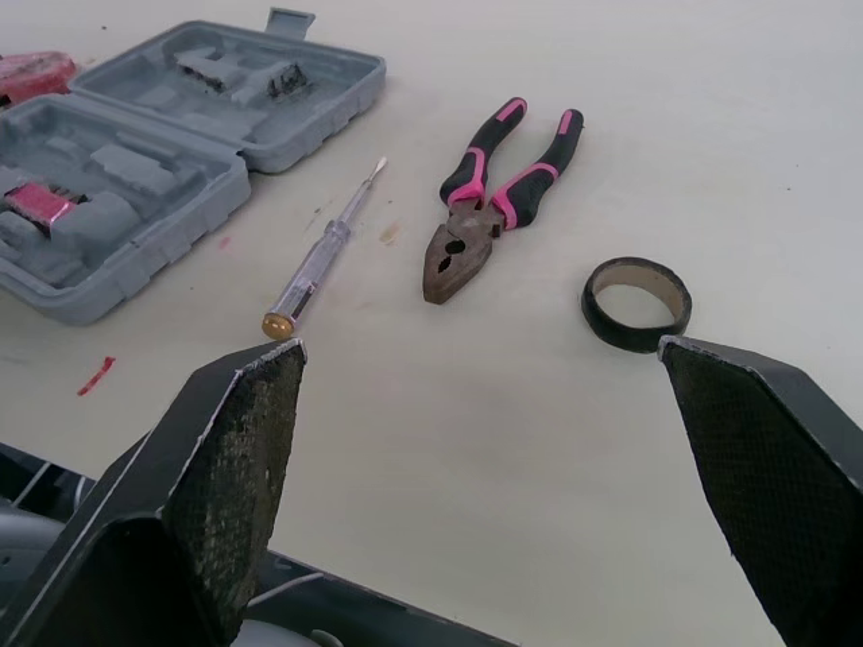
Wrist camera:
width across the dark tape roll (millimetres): 41
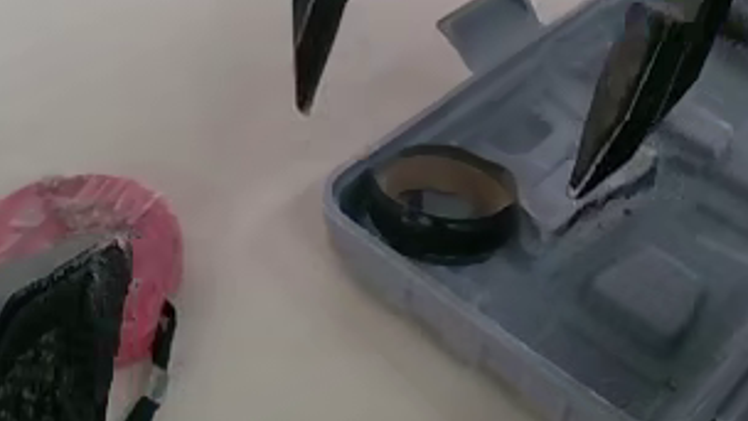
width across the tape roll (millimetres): 41
